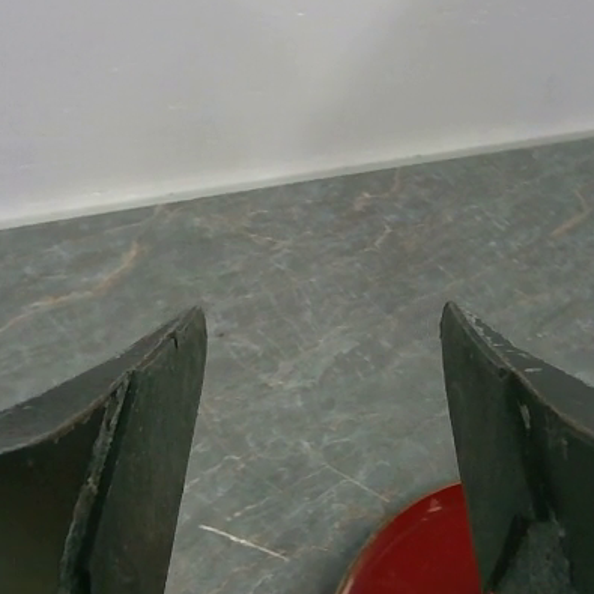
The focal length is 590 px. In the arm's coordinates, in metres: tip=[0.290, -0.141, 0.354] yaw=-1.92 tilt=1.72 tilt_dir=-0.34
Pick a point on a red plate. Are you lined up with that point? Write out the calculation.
Red plate: pixel (417, 561)
Spot straight below the gripper: below the picture
Offset right in the picture ≈ 0.092 m
Offset up in the picture ≈ 0.065 m
Picture right, in the arm's axes = (cos(yaw), sin(yaw)) = (cos(-1.92), sin(-1.92)) = (-0.342, -0.940)
Picture up, in the arm's axes = (-sin(yaw), cos(yaw)) = (0.940, -0.342)
Move = offset right · picture right + offset up · picture up = 0.092 · (-0.342, -0.940) + 0.065 · (0.940, -0.342) = (0.030, -0.109) m
Target = tip + move = (0.290, -0.141) + (0.030, -0.109) = (0.320, -0.250) m
Distance to move = √(0.030² + (-0.109)²) = 0.113 m
Lined up (within 0.02 m)? 0.113 ≥ 0.02, so no
